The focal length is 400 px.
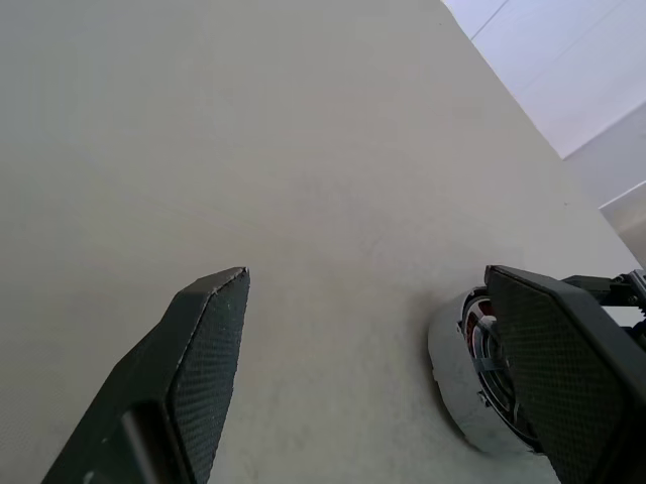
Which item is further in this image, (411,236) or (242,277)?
(411,236)

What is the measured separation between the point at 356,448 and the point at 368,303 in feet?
0.220

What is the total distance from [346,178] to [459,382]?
0.129 m

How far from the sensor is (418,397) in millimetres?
178

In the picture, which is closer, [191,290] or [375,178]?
[191,290]

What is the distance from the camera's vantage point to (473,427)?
0.583ft

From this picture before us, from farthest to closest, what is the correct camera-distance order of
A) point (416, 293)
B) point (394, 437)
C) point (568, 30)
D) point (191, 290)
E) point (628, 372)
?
point (568, 30)
point (416, 293)
point (394, 437)
point (191, 290)
point (628, 372)

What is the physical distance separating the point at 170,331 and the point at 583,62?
1.072 metres

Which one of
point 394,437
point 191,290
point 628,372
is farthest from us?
point 394,437

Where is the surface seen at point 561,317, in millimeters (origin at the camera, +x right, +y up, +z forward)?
(42, -13, 71)

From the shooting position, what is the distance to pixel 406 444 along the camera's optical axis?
0.531 feet

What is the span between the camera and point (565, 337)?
6.9cm

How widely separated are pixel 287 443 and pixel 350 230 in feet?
0.376

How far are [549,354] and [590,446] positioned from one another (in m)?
0.016

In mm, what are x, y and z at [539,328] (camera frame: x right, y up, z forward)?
(42, -16, 78)

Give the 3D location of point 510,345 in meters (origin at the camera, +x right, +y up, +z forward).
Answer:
(0.043, -0.023, 0.091)

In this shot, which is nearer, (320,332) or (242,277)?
(242,277)

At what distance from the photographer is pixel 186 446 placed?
0.062 meters

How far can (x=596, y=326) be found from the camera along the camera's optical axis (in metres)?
0.067

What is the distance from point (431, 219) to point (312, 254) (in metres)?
0.115

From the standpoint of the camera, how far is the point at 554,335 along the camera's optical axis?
7.2 centimetres

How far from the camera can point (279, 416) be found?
138 millimetres

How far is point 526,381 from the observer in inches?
3.26
